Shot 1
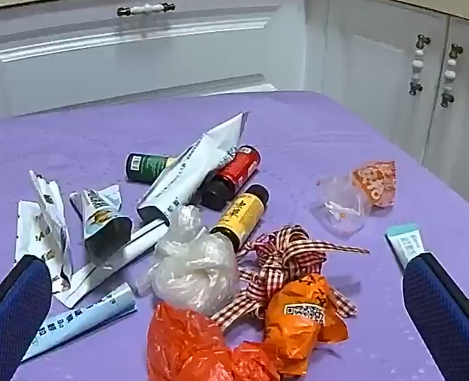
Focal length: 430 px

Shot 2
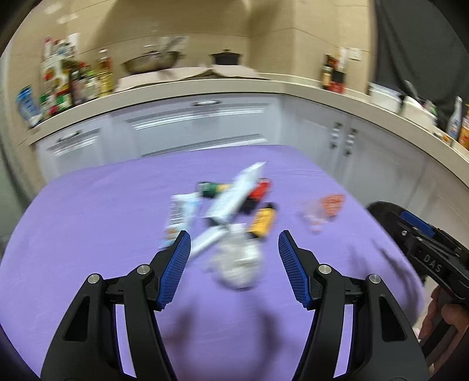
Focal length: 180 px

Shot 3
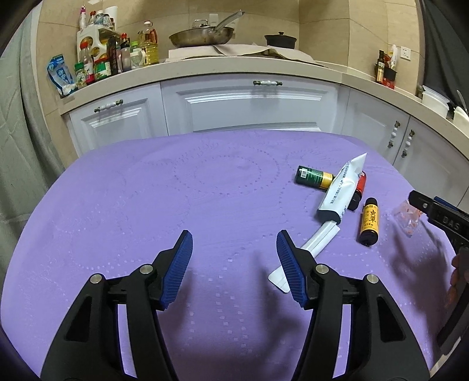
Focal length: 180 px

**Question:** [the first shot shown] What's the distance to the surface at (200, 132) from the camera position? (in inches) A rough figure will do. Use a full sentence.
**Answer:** The distance from the camera to the surface at (200, 132) is 18 inches.

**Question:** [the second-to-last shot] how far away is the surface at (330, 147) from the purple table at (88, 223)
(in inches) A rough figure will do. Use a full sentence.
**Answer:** The estimated distance from the surface at (330, 147) to the purple table at (88, 223) is 33 inches.

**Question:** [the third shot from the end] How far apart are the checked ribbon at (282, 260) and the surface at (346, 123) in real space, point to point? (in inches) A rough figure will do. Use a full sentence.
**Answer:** In the real scene, the checked ribbon at (282, 260) and the surface at (346, 123) are separated by 11 inches, point to point.

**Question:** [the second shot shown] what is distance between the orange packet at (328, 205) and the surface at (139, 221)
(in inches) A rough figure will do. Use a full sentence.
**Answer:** From the orange packet at (328, 205) to the surface at (139, 221) it is 11 inches.

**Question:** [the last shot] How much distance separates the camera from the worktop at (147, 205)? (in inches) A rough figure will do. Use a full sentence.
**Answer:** The worktop at (147, 205) has a depth from the camera of 8 inches.

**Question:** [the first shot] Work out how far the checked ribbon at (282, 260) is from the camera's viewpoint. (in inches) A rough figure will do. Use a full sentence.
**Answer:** The camera is separated from the checked ribbon at (282, 260) by 10 inches.

